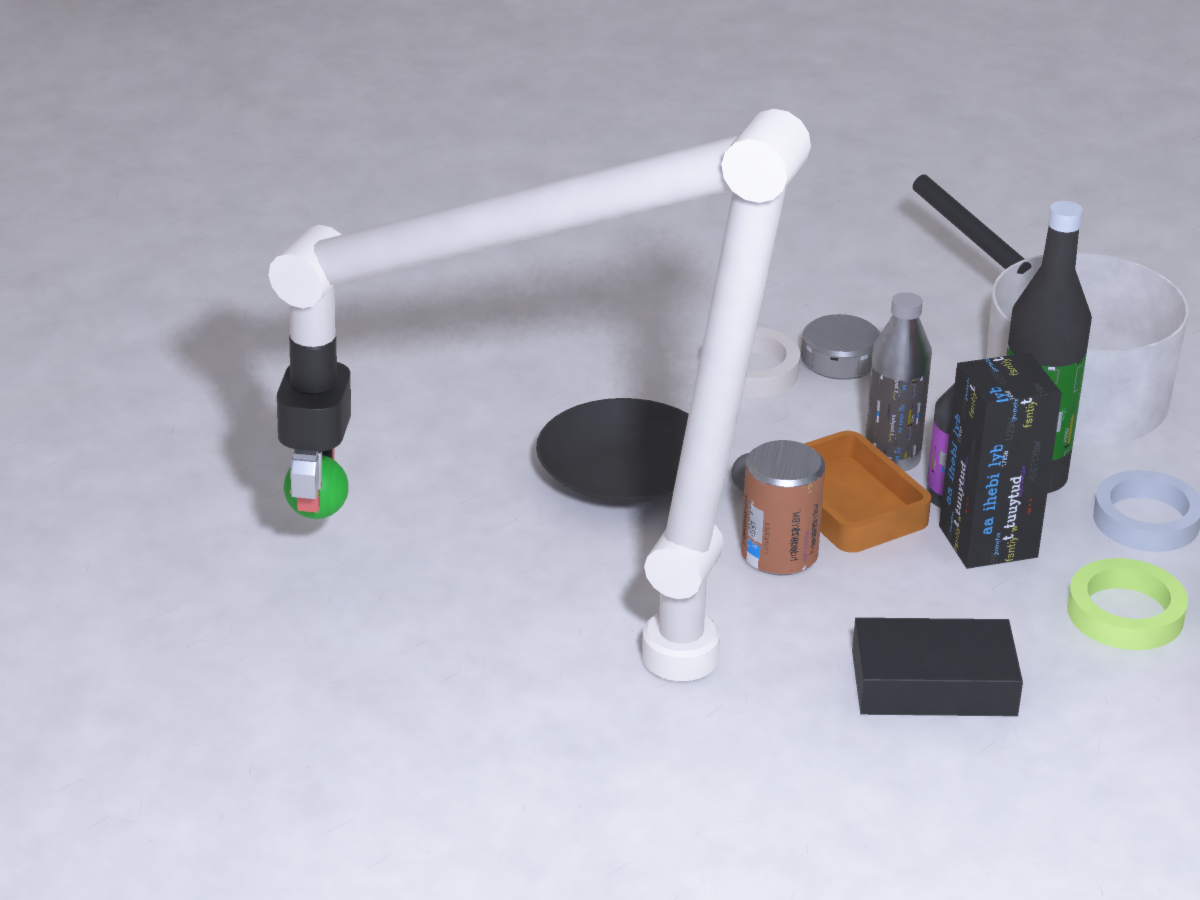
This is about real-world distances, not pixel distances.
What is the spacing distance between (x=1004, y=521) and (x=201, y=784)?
78.3 centimetres

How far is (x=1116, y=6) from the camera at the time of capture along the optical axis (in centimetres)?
331.7

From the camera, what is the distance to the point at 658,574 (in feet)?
6.679

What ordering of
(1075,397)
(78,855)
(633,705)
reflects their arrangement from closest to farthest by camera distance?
(78,855) → (633,705) → (1075,397)

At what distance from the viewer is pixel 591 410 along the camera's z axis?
2.403 meters

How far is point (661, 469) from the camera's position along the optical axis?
2.357 meters

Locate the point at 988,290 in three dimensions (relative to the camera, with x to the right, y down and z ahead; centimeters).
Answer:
(44.0, -18.1, 266.3)

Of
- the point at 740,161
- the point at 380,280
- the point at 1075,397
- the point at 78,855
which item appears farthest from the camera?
the point at 380,280

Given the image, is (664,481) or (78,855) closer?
(78,855)

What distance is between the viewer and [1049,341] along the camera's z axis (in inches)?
87.97

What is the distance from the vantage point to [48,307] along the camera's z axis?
2.611 metres

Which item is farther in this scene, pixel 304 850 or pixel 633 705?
pixel 633 705

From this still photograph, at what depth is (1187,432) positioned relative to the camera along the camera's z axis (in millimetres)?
2428

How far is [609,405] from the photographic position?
240.8 cm

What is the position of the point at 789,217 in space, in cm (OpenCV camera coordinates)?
(22.6, -27.7, 279.9)

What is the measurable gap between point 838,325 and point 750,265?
2.294 feet

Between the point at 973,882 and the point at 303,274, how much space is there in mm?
758

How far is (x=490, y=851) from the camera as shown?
6.277 ft

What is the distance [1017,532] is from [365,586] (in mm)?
617

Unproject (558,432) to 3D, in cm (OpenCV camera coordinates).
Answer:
(-4.2, -1.8, 237.6)

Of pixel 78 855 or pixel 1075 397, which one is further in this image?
pixel 1075 397

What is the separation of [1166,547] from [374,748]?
0.792 metres

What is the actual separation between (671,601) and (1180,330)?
0.663 m
